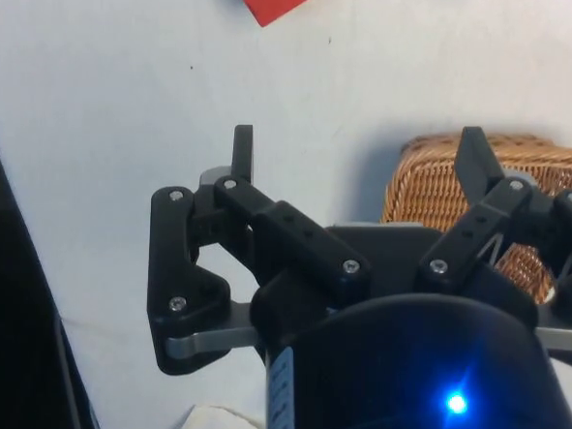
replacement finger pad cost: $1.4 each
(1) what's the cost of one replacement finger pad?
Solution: One replacement finger pad costs $1.4.
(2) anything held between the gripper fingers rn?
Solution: No, nothing held
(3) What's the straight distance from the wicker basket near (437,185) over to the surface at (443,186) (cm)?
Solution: 0.6
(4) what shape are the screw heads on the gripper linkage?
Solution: The screw heads on the gripper linkage are round.
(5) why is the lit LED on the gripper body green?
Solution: The lit LED on the gripper body is actually blue, not green.
